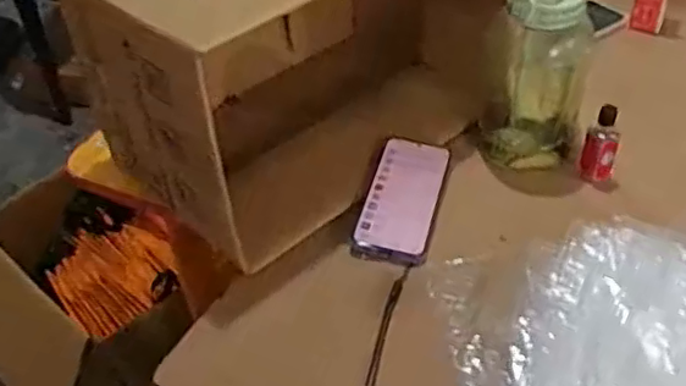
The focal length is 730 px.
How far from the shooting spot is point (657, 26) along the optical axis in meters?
1.032

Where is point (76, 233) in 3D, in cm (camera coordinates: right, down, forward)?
(-50.8, 7.8, 138.4)

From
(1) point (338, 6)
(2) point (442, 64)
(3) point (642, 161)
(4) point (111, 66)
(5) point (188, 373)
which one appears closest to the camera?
(5) point (188, 373)

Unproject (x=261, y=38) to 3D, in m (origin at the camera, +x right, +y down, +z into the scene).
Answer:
(-0.109, -0.208, 0.978)

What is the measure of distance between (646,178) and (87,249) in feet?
3.345

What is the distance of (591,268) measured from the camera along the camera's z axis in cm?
66.4

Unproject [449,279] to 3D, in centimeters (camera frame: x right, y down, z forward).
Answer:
(10.5, 8.5, 71.4)

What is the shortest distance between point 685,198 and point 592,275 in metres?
0.211

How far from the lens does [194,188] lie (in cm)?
71.6

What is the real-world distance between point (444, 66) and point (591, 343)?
423 mm

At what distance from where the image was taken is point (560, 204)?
79.2cm

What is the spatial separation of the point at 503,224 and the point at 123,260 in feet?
2.894

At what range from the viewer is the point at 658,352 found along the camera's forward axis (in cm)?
61.0

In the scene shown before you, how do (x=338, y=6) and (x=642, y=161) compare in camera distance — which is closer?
(x=642, y=161)

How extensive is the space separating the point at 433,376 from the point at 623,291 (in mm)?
187

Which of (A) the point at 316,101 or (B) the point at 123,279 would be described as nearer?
(A) the point at 316,101

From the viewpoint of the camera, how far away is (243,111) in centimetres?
96.4

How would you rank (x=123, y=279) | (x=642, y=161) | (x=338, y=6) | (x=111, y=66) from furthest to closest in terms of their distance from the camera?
(x=123, y=279), (x=338, y=6), (x=642, y=161), (x=111, y=66)

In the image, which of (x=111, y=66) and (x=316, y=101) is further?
(x=316, y=101)

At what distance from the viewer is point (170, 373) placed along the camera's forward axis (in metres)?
0.634

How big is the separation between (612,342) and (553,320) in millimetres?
50

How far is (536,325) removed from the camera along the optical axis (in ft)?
2.075

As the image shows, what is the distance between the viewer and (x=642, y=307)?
64.2 centimetres
